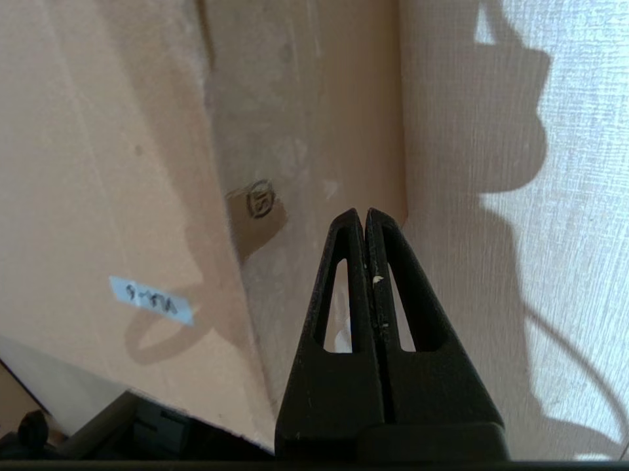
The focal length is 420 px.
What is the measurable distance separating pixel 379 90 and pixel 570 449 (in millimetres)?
295

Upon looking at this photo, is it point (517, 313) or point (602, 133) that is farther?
point (517, 313)

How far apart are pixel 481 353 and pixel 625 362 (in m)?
0.09

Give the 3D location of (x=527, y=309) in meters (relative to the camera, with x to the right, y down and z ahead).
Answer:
(0.132, 0.046, 0.255)

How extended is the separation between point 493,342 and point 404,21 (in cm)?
20.9

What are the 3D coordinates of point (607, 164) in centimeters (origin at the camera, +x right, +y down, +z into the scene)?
(13.7, -3.3, 19.2)

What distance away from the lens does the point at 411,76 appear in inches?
8.52

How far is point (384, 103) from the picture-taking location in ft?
0.68

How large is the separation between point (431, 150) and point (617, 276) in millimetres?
120

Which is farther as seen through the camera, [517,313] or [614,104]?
[517,313]

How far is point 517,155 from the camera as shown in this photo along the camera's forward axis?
0.21 metres

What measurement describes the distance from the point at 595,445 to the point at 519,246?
0.566 feet

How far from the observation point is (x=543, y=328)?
0.26 m

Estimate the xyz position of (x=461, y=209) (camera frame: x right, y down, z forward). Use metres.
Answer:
(0.085, -0.015, 0.241)

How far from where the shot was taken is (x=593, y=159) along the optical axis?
0.635ft

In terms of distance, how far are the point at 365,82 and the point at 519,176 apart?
3.82 inches

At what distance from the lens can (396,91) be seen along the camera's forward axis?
216mm

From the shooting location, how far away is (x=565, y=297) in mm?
238

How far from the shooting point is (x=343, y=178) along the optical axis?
6.89 inches

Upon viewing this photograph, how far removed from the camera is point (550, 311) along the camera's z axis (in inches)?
9.75
